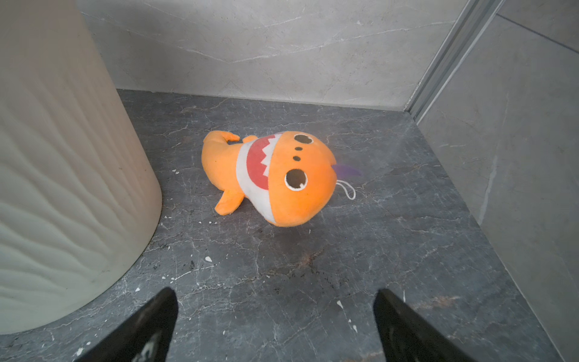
Compute the distance along the gripper's forward axis from the finger tips to the orange plush shark.
Roughly 140 mm ahead of the tips.

sideways offset the orange plush shark vs gripper
Looks like 2 mm right.

